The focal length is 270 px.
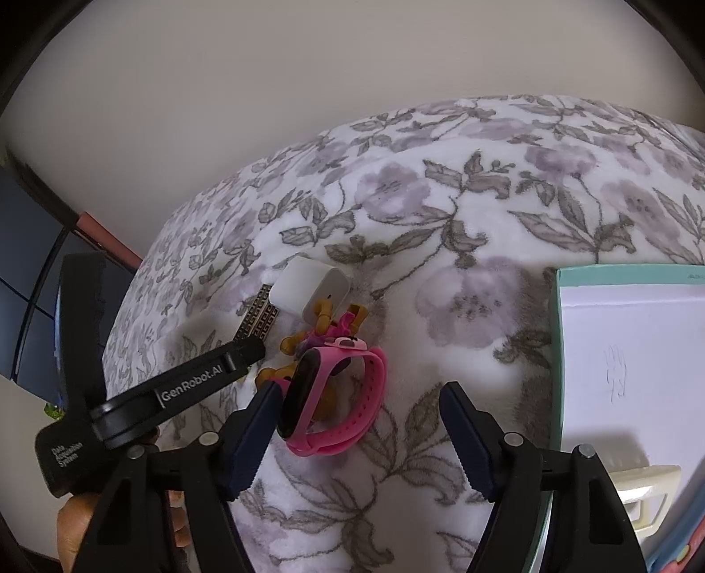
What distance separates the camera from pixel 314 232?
23.7 centimetres

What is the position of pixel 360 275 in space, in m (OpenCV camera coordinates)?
(0.006, -0.008, 0.191)

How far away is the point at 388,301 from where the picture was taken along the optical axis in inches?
6.67

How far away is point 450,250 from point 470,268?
2.0 centimetres

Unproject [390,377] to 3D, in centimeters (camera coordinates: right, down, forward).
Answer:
(2.1, 5.0, 14.3)

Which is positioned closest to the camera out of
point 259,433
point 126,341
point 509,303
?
point 259,433

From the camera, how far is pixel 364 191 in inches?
9.20

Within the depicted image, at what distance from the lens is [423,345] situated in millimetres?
144

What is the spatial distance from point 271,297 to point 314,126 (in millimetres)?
328

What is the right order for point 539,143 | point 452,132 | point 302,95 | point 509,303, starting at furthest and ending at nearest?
point 302,95 → point 452,132 → point 539,143 → point 509,303

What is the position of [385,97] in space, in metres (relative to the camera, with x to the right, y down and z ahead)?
(0.043, -0.262, 0.310)

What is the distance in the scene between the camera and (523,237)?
0.482 ft

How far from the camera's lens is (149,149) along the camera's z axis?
49.4 cm

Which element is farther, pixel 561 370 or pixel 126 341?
pixel 126 341

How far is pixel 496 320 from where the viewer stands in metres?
0.132

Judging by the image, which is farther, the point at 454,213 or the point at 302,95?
the point at 302,95

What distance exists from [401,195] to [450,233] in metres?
0.061

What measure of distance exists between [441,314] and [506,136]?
7.52 inches

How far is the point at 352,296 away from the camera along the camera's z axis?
18.4 cm

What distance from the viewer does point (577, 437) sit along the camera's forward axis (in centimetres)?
7.9

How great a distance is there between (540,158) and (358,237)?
0.172m

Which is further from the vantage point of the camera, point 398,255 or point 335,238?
point 335,238

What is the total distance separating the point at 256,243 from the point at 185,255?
212 mm
